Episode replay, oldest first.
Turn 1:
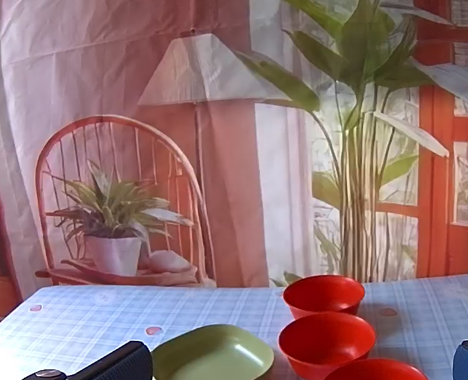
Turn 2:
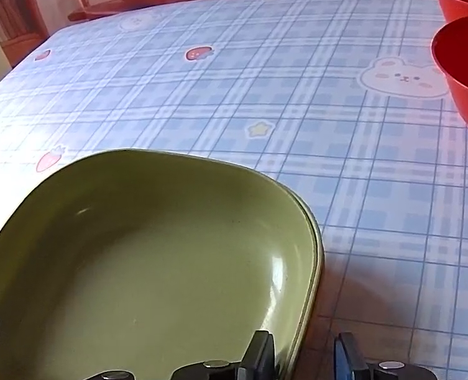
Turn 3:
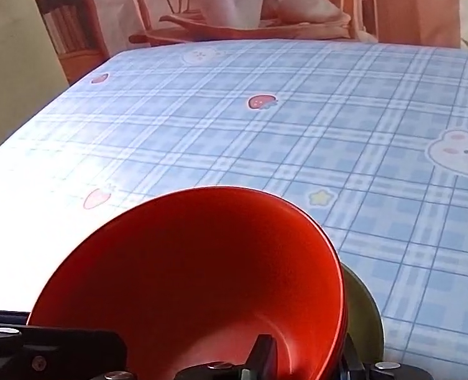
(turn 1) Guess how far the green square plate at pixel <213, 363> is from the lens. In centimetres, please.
59.3
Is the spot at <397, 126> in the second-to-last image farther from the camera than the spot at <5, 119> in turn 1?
no
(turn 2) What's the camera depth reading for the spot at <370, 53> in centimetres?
34.8
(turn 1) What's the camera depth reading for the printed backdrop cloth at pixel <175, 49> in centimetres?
84.2
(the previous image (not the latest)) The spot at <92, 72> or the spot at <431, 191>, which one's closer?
spot at <431, 191>
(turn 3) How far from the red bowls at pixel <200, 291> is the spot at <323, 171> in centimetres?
16.5
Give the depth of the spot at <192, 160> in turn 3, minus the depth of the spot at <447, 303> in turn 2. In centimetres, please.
18.6
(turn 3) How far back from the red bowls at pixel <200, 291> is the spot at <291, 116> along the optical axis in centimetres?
20.5
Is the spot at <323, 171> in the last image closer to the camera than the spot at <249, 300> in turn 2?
no
